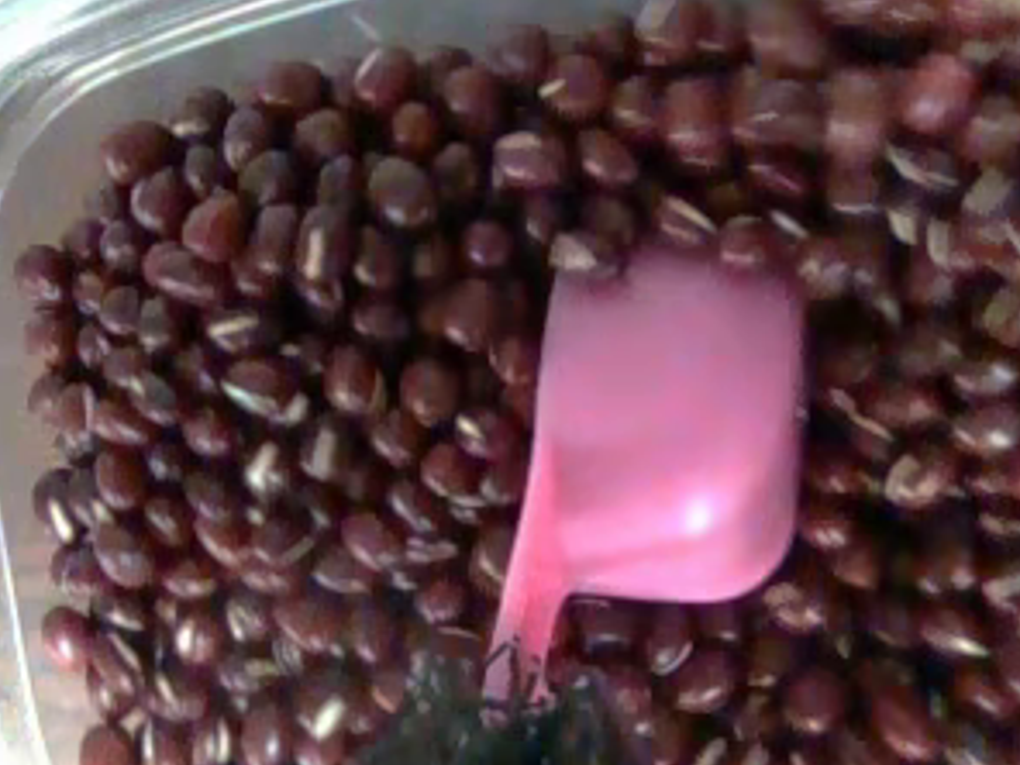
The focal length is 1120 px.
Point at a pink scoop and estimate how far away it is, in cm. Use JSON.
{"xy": [666, 404], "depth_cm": 10.7}
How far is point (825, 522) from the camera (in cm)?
10.9
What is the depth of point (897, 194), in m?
0.100
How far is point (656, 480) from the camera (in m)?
0.106
